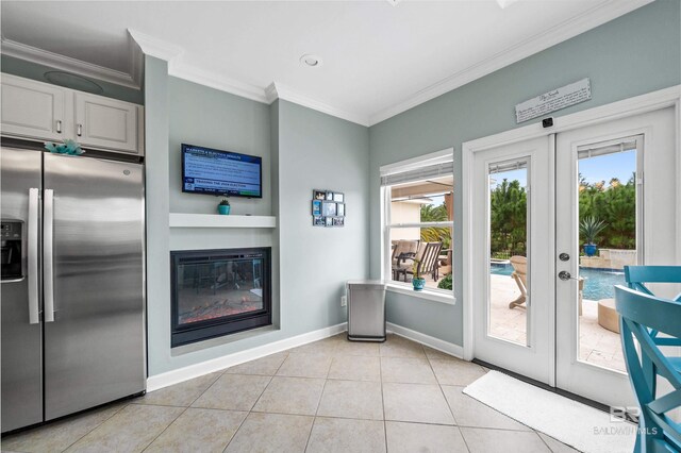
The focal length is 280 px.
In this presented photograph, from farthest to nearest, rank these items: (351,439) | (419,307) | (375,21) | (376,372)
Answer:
1. (419,307)
2. (376,372)
3. (375,21)
4. (351,439)

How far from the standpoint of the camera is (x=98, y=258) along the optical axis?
1.94m

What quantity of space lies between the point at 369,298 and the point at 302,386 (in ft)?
3.95

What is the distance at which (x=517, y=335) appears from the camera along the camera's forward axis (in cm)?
240

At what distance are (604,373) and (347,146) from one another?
3.14 metres

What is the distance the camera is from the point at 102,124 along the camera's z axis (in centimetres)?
220

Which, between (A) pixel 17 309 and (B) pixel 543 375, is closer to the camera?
(A) pixel 17 309

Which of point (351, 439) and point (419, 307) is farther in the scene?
point (419, 307)

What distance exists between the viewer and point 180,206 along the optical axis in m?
2.57

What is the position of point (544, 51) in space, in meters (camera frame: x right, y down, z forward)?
(1.60, -1.38, 2.18)

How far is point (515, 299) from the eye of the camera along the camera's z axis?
242 cm

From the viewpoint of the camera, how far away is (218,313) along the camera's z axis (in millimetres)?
2789

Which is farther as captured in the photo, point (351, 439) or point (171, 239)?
point (171, 239)

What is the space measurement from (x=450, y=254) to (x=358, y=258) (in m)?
1.16

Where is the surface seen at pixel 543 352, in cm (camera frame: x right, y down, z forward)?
(162, 101, 221)

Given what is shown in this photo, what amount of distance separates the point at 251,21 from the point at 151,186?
4.88ft

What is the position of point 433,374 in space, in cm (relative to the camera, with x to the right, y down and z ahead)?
(81, 129, 242)

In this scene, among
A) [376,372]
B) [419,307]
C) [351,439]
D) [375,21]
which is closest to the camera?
[351,439]

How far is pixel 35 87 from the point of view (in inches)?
78.1

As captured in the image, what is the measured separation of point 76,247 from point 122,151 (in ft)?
2.78

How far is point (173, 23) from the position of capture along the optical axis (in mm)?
2057

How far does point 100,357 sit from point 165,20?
2.46m

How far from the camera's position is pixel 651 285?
1.77 meters
